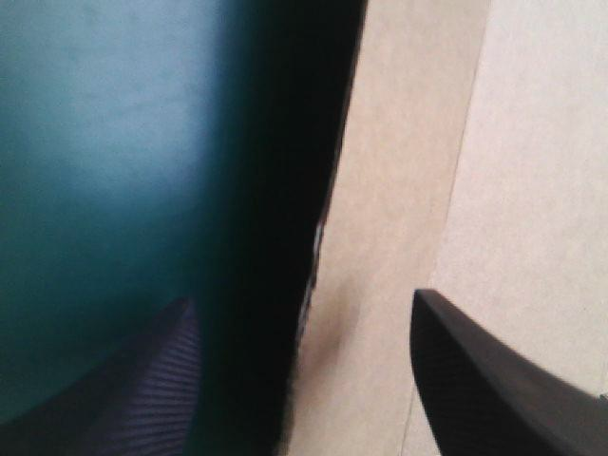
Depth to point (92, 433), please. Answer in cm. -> 6.4 centimetres.
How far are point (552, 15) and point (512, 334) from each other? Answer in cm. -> 15.8 centimetres.
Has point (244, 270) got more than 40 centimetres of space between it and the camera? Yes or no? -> No.
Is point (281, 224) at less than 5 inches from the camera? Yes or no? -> No.
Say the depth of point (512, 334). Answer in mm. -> 249 millimetres.
